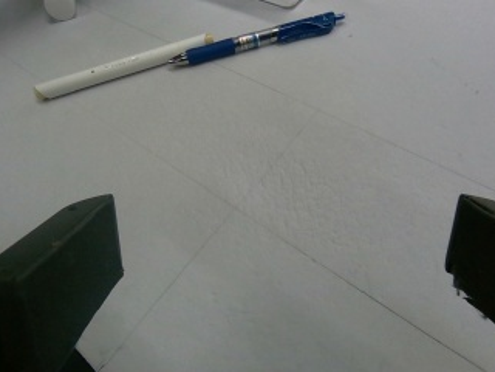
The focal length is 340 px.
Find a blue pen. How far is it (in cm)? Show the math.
Position in the image: (314, 27)
Edge pixels: (174, 63), (341, 19)
Span in pixels = sqrt((341 - 174)^2 + (63 - 19)^2) = 173 px
Actual span: about 14.1 cm
Distance = focal length * actual span / span in pixels = 340 * 14.1 / 173 = 27.7 cm
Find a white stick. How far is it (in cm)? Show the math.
Position in the image: (155, 58)
Edge pixels: (36, 93), (213, 40)
Span in pixels = sqrt((213 - 36)^2 + (93 - 40)^2) = 185 px
Actual span: about 14.6 cm
Distance = focal length * actual span / span in pixels = 340 * 14.6 / 185 = 26.8 cm
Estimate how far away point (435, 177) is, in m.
0.20
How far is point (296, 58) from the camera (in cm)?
26.1
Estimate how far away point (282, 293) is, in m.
0.17
